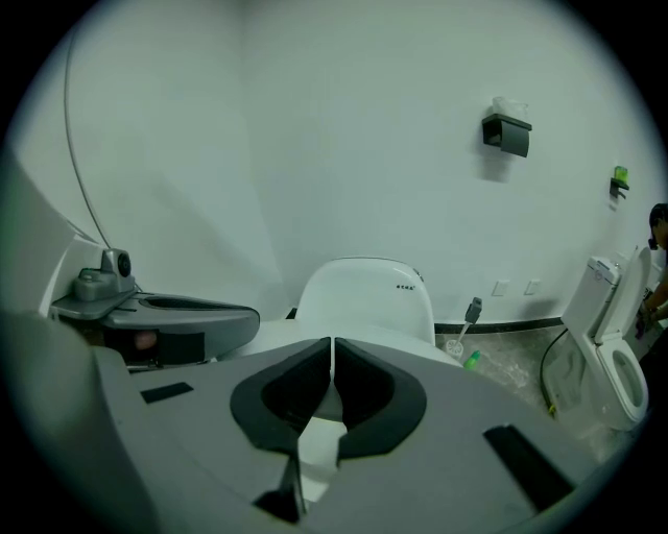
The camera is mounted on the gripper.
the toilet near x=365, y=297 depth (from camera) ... 44.8 centimetres
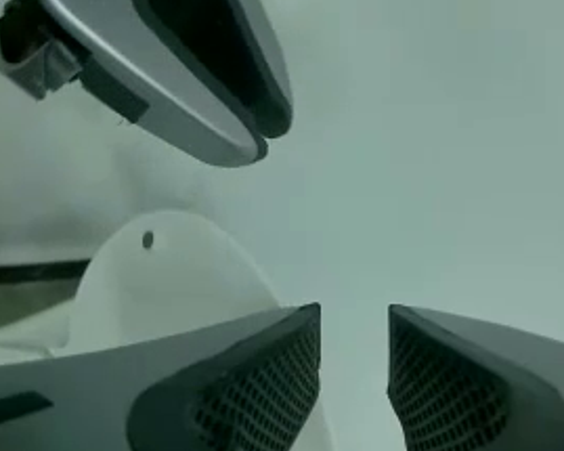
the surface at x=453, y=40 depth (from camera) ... 29.8 centimetres
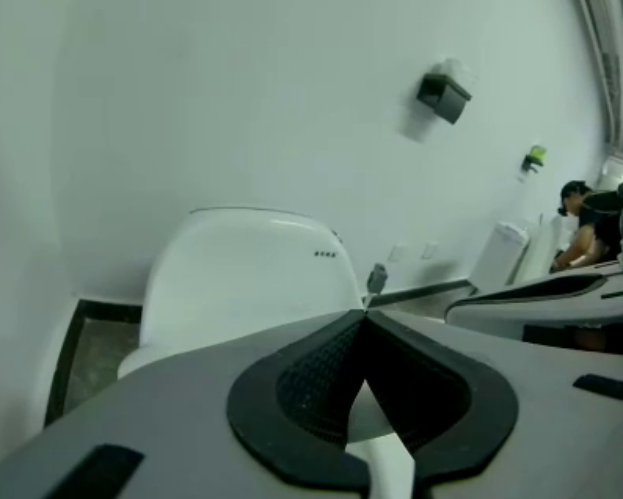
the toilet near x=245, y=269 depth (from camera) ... 43.5 centimetres
